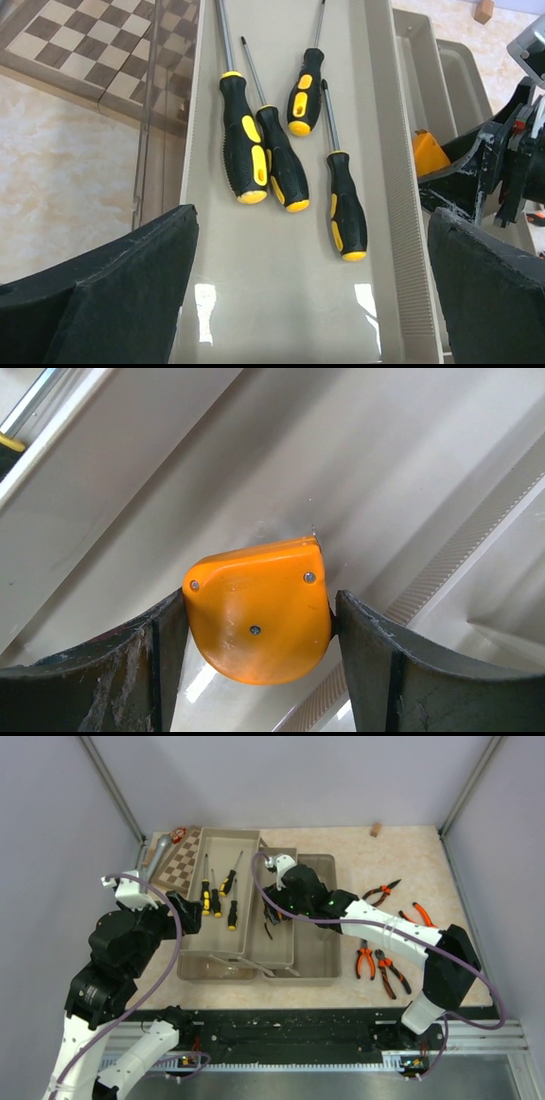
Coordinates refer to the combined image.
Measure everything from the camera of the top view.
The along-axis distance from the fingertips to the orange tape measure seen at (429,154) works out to 19.0 cm.
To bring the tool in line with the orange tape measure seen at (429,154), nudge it right.
